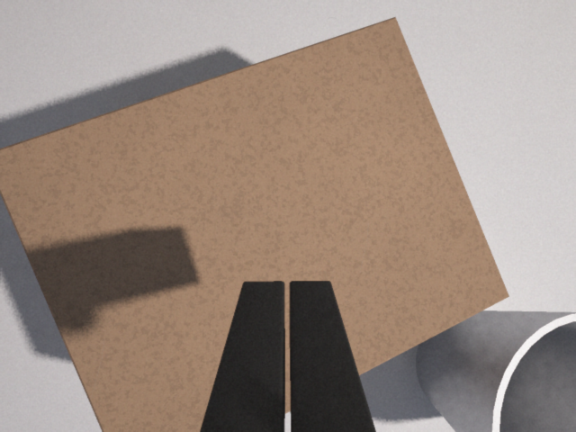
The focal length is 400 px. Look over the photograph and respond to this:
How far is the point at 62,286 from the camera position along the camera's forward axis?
0.392 feet

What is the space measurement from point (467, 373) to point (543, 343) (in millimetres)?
73

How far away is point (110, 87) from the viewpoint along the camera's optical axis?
0.723 ft

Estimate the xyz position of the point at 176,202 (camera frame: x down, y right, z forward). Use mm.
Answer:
(-4, -35, 127)

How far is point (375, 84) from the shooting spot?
0.465ft

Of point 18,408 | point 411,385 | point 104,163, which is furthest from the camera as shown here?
point 411,385

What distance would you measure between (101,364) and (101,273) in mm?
27

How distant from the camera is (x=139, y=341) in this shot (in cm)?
12.3

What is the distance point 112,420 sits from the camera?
0.12 m

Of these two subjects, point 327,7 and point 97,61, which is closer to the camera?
point 97,61

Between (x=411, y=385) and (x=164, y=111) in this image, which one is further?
(x=411, y=385)

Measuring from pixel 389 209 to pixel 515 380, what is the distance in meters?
0.18

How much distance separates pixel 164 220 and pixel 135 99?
0.13 metres

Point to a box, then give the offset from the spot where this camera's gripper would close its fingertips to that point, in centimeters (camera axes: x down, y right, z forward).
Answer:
[240, 207], offset (-2.4, -1.5, 4.5)

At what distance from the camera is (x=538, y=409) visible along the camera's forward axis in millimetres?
224

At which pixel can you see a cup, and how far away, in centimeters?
(487, 363), 17.3 centimeters

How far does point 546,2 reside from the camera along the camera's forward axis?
0.907 ft

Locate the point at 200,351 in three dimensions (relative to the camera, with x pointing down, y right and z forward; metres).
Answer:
(0.042, -0.027, 0.126)

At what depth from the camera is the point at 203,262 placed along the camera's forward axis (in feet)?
0.42
